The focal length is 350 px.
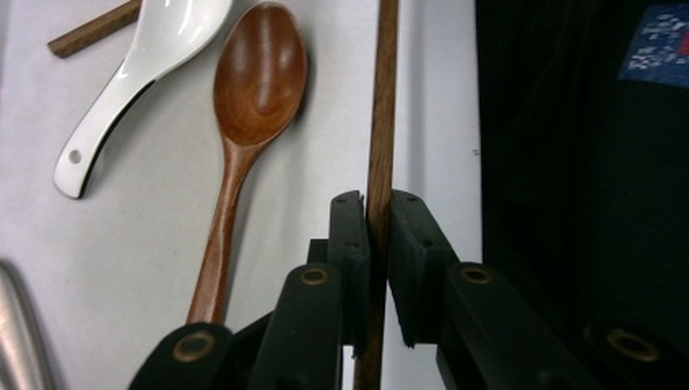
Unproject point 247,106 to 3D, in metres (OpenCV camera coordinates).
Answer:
(-0.043, -0.040, 0.158)

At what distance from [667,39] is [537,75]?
61 mm

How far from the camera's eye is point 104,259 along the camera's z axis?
0.537 ft

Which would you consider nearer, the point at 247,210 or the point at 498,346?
the point at 498,346

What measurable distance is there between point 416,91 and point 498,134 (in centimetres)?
7.0

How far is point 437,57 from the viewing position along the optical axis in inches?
6.87

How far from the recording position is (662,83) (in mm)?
182

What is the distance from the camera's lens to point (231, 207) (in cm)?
15.7

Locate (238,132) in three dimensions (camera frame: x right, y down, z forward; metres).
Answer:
(-0.048, -0.028, 0.158)

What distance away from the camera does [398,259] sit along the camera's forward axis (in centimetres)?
8.7

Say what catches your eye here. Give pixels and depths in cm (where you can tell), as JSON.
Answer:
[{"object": "brown wooden chopstick", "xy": [382, 98]}, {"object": "wooden spoon", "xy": [255, 90], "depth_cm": 15.6}, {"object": "white ceramic spoon", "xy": [138, 73], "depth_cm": 16.0}]

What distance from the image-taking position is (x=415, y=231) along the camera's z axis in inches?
3.24

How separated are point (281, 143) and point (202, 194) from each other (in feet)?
0.147

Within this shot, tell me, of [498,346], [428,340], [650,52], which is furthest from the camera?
[650,52]

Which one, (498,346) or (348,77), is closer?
(498,346)

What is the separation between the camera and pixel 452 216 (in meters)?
0.166

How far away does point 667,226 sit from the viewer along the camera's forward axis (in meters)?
0.172
